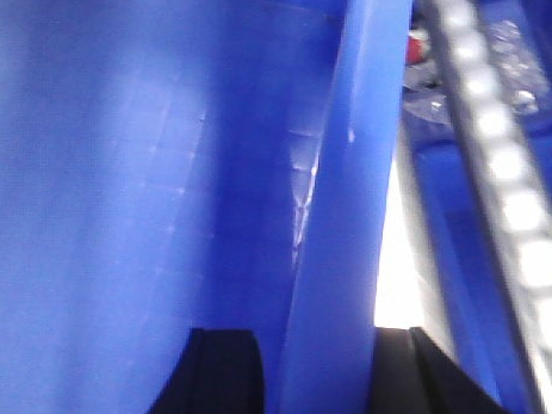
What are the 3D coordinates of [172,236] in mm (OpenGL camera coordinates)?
(-50, -15, -289)

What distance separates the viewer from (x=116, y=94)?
1.045ft

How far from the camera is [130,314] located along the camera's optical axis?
27.5 cm

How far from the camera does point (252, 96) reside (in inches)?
12.75

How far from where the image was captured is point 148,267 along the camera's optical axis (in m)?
0.282

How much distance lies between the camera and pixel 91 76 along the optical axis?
0.322 meters

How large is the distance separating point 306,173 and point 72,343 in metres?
0.143

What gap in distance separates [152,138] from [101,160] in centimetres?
2.7

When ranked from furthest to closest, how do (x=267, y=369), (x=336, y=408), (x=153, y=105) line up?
1. (x=153, y=105)
2. (x=267, y=369)
3. (x=336, y=408)

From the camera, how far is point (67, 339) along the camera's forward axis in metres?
0.270

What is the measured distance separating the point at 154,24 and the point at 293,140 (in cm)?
10.5

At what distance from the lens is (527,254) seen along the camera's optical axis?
0.351 meters

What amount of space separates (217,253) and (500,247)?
0.180 meters

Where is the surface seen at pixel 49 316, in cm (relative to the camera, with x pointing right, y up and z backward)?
(-10.3, -5.0, -27.4)

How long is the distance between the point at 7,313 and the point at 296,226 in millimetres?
141

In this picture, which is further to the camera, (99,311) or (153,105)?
(153,105)

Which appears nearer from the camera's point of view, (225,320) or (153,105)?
(225,320)

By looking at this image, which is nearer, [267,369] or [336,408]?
[336,408]

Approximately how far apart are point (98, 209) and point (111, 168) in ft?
0.074

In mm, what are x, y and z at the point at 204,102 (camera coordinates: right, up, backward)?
(-39, 57, -320)

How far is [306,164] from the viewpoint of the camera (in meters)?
0.320

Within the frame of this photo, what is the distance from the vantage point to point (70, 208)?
0.292 meters

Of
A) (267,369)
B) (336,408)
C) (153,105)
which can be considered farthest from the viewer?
(153,105)
